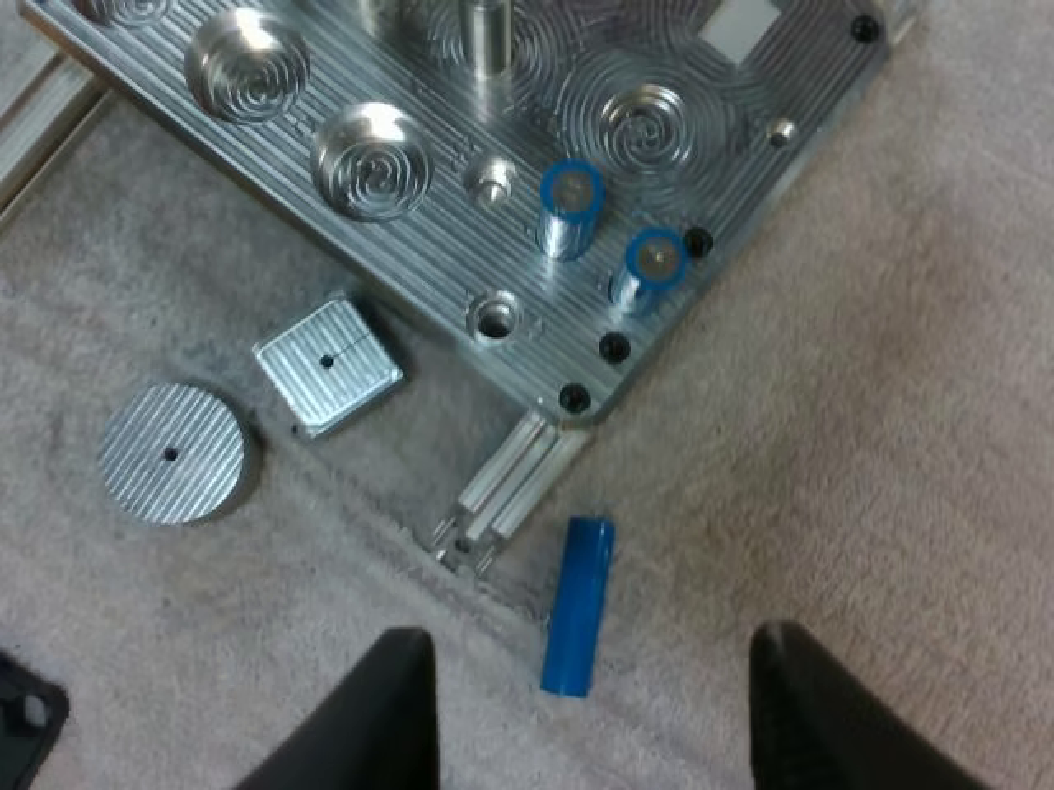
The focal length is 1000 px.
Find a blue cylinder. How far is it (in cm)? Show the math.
Position in the image: (590, 535)
Edges: (563, 695), (593, 518)
Apparent span = sqrt((593 - 563)^2 + (695 - 518)^2) = 180 px
Real span ≈ 6.4 cm
Depth = focal length * real span / apparent span = 1000 * 6.4 / 180 = 35.6 cm
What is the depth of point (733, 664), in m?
0.382
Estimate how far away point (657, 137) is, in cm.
34.0
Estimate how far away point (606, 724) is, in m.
0.378
